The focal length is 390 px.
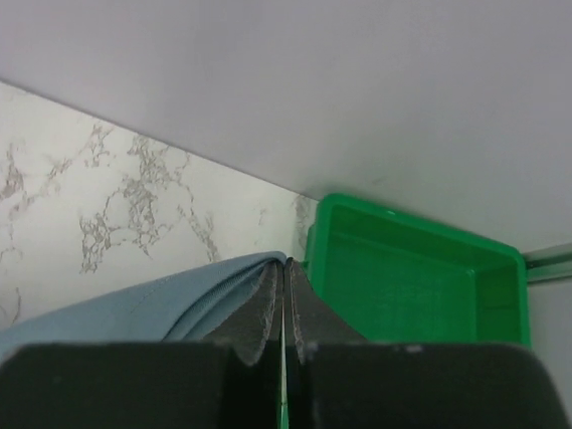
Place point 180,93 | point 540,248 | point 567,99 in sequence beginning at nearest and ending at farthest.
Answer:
1. point 567,99
2. point 180,93
3. point 540,248

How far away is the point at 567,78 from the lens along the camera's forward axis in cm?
21.5

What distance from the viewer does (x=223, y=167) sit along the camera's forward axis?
398mm

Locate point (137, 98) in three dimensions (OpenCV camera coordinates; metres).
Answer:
(-0.125, -0.097, 0.329)

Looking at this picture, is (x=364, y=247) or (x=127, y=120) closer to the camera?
(x=127, y=120)

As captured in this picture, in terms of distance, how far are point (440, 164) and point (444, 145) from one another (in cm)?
2.6

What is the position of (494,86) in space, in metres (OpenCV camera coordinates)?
(0.124, -0.076, 0.232)

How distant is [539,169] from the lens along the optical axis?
0.292m

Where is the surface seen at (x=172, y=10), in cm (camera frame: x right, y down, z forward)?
(-6.8, -12.3, 23.5)

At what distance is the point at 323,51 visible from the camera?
238 millimetres

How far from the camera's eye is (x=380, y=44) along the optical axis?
22.4cm

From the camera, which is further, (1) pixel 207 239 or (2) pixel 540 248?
(2) pixel 540 248

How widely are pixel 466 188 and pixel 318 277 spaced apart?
15.2cm

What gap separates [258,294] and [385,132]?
222 millimetres

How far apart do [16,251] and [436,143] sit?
34.0cm

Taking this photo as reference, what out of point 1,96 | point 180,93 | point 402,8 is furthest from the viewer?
point 1,96

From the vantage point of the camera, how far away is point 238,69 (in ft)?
0.885

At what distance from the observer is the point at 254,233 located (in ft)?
1.276

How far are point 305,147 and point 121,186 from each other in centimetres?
17.0

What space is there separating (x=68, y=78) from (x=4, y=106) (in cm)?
7.0

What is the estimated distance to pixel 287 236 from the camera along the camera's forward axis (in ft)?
1.313

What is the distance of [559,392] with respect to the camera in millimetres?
374

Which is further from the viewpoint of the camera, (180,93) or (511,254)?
(511,254)
